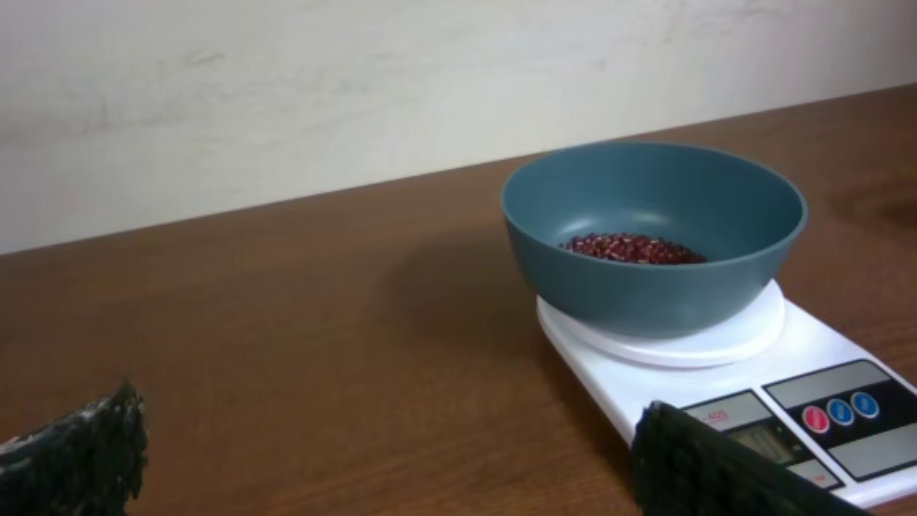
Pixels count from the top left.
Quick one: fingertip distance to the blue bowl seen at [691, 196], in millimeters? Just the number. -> 352
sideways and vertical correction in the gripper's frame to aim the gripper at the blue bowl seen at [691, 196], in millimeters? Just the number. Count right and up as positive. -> 208, -63
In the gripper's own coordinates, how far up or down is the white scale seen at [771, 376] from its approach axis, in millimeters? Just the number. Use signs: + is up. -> -121
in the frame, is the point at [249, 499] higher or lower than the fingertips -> lower
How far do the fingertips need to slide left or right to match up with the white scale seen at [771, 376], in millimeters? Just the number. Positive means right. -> 205
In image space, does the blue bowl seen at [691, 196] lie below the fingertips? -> no
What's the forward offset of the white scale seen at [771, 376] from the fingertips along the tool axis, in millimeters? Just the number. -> 155
